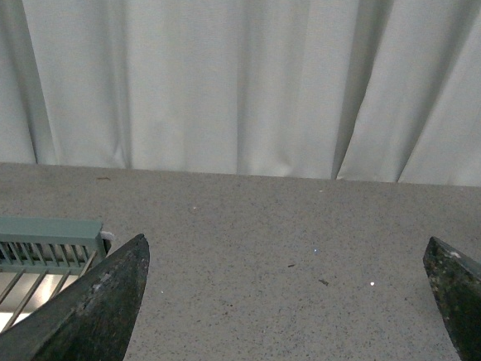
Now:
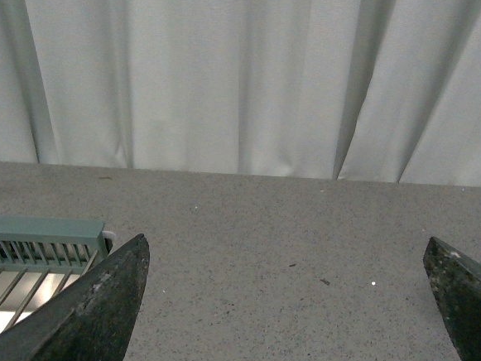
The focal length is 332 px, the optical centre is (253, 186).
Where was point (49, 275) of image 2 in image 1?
[47, 276]
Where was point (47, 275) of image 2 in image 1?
[46, 276]
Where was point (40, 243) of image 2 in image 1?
[38, 244]
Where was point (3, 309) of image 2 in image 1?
[1, 309]
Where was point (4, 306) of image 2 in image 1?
[2, 307]
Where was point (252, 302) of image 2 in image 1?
[251, 303]
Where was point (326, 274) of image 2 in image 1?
[325, 274]
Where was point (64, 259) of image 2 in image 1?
[63, 260]
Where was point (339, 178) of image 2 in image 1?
[338, 178]
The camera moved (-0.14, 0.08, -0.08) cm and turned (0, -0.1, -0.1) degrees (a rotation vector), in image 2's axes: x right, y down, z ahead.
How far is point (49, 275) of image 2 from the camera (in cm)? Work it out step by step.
Same point in image 1: (47, 276)
Lens distortion: small
With the camera's turn undone = (47, 276) rotated by (0, 0.1, 0.1) degrees = (48, 276)
Disparity in x = 48 − 49 = -1 px, too small to triangulate
Depth by eye ≈ 45.7 cm
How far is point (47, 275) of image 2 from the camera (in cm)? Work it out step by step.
Same point in image 1: (46, 276)
Lens distortion: small
With the camera's turn undone = (46, 276) rotated by (0, 0.1, 0.1) degrees = (47, 276)
Disparity in y = 276 − 275 = 1 px, too small to triangulate
Depth by eye ≈ 45.6 cm
